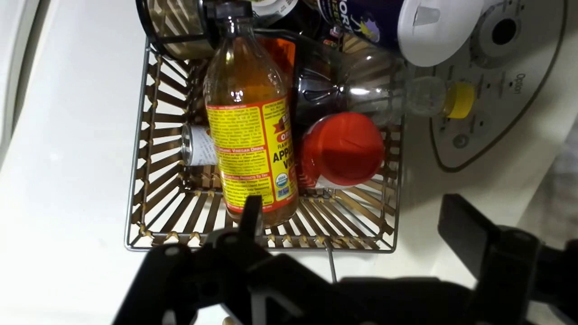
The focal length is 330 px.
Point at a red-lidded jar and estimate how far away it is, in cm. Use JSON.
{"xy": [346, 149], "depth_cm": 28.1}
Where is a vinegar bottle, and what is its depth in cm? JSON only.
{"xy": [249, 151], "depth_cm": 25.4}
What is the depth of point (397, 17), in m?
0.26
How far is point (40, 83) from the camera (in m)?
0.33
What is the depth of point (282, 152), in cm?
26.4
